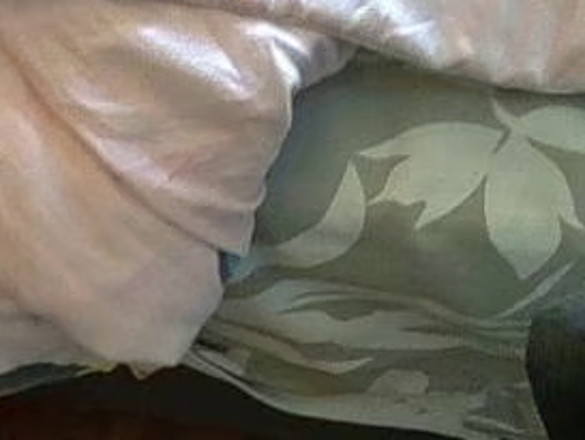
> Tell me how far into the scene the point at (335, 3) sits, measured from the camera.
about 254 mm
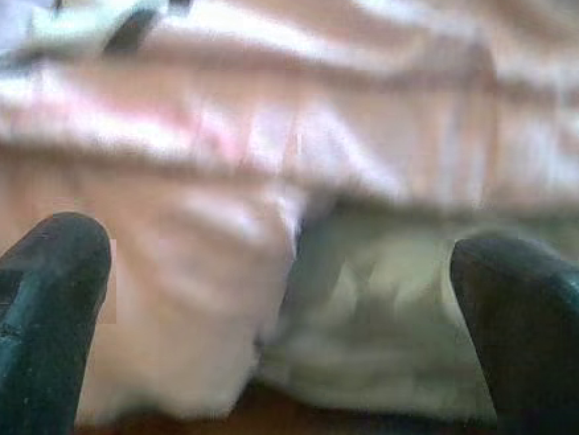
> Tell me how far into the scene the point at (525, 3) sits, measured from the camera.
about 234 mm
